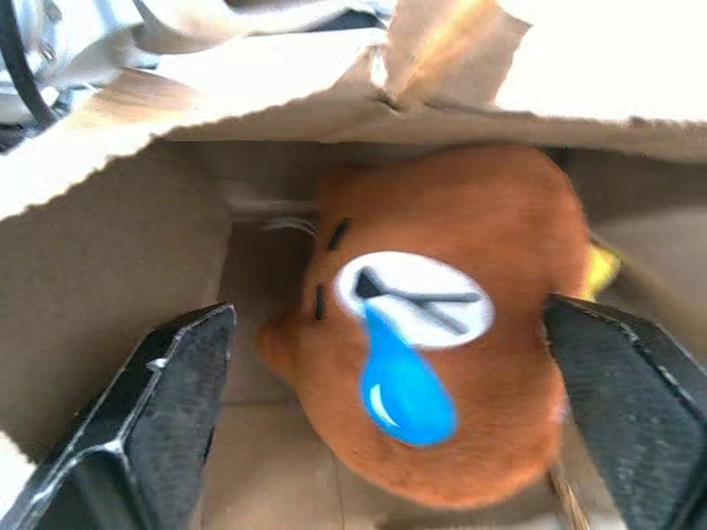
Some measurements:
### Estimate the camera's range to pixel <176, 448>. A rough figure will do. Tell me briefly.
It's 70 mm away.

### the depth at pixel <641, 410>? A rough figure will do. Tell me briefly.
About 69 mm.

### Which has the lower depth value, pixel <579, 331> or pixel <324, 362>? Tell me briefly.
Pixel <579, 331> is closest.

